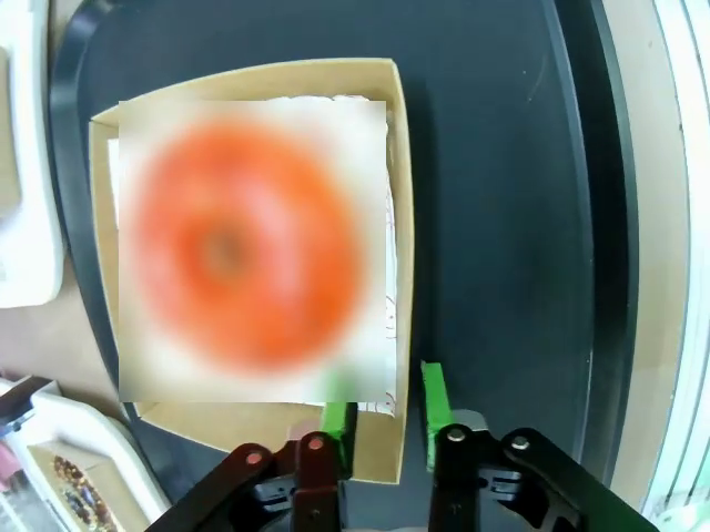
Quick one: the surface at (359, 82) or the tray at (499, 221), which is farther out from the camera? -> the tray at (499, 221)
distance from camera to the donut at (250, 261) in meters? -> 0.131 m
Estimate how far from the lens the surface at (282, 29) is. Give it in meters. -> 0.139 m
Range to the surface at (530, 280) in meters? -> 0.138 m
depth from camera for the surface at (557, 400)
Give it in meters. -> 0.147 m
